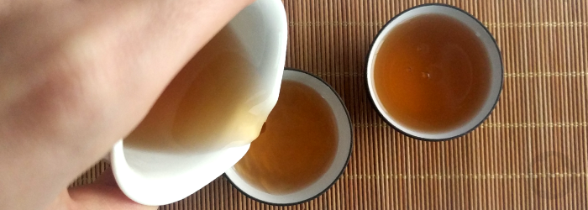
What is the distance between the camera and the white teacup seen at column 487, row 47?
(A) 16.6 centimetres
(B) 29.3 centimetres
B
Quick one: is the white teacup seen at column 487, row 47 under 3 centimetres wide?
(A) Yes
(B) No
B
